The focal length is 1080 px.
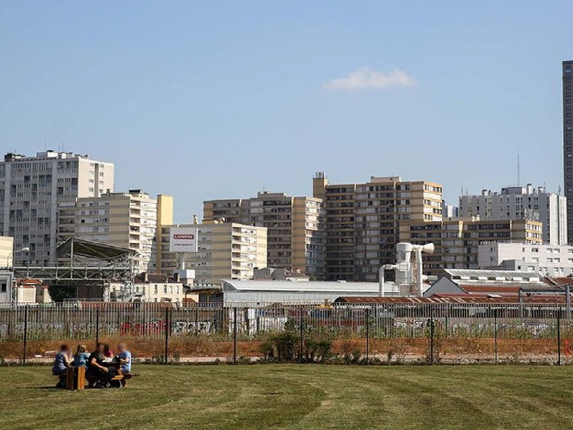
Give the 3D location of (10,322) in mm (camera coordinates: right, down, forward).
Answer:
(-12018, 4684, 47535)

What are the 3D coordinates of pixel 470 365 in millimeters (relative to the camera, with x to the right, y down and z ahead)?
(6822, 5603, 40002)

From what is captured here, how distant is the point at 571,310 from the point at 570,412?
1308 inches

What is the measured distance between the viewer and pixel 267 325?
5474 centimetres

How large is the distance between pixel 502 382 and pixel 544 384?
1266 millimetres

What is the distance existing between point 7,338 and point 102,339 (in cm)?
409

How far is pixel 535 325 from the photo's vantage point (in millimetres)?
54399

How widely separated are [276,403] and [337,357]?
16.5 metres

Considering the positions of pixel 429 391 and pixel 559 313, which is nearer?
pixel 429 391

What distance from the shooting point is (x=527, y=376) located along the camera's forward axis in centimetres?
3367

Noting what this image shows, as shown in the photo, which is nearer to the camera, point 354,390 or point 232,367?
point 354,390

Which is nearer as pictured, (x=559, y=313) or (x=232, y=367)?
(x=232, y=367)

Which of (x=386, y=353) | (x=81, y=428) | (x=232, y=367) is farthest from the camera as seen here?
(x=386, y=353)

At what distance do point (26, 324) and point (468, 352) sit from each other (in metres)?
18.3

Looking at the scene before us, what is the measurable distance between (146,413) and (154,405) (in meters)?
1.61

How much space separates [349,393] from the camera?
1100 inches

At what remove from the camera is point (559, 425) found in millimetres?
21643

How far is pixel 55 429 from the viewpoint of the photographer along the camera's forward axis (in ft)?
68.7

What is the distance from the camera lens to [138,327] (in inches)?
2016

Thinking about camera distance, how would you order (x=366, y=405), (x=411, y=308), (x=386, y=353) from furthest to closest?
(x=411, y=308) → (x=386, y=353) → (x=366, y=405)

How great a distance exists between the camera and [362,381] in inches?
1250

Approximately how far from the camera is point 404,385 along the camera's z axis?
30.3 m

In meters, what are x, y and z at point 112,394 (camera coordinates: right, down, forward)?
(-4.45, 4.60, 27.88)
